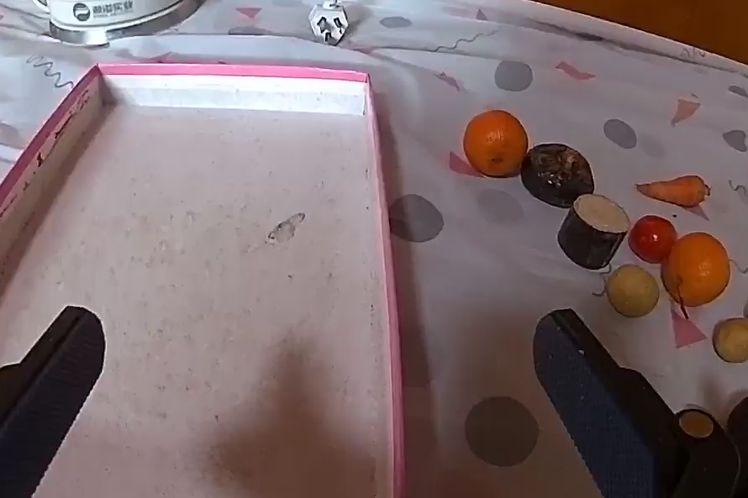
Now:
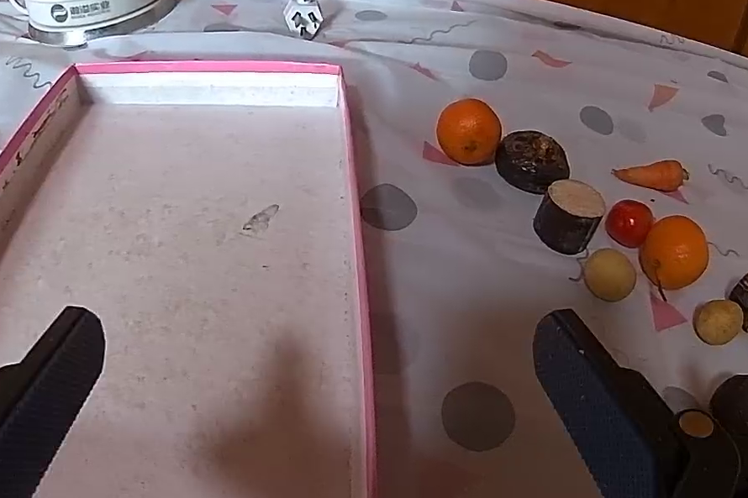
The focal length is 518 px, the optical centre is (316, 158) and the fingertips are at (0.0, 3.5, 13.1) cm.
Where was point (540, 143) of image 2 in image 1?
[566, 156]
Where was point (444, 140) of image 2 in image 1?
[470, 151]
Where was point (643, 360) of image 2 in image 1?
[660, 375]
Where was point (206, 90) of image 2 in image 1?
[231, 94]
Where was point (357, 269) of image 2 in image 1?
[385, 281]
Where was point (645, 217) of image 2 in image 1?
[667, 232]
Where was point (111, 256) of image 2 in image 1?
[133, 262]
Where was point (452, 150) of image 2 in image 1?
[478, 162]
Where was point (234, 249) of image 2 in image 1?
[259, 259]
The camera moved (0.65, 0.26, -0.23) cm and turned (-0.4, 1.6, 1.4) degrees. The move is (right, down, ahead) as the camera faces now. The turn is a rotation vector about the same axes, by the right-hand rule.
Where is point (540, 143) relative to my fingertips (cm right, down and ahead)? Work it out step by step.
Same point in image 1: (566, 156)
Lens distortion: too large to triangulate
Depth by eye ~ 28.7 cm
Right of the camera ~ 13.3 cm
Down from the camera ~ -0.9 cm
Offset = (right, down, depth) - fingertips = (13.3, -0.9, 28.7) - (0.0, 3.5, 13.1) = (13.3, -4.4, 15.6) cm
Between the fingers? no
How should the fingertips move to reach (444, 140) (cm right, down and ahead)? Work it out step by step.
Same point in image 1: (470, 151)
Lens distortion: too large to triangulate
Depth by eye ~ 29.9 cm
Right of the camera = (x - centre x) * depth / focal length = (444 - 316) * 29.9 / 518 = 7.4 cm
Down from the camera = (y - centre y) * depth / focal length = (140 - 158) * 29.9 / 518 = -1.0 cm
Offset = (right, down, depth) - fingertips = (7.4, -1.0, 29.9) - (0.0, 3.5, 13.1) = (7.4, -4.5, 16.8) cm
Between the fingers? no
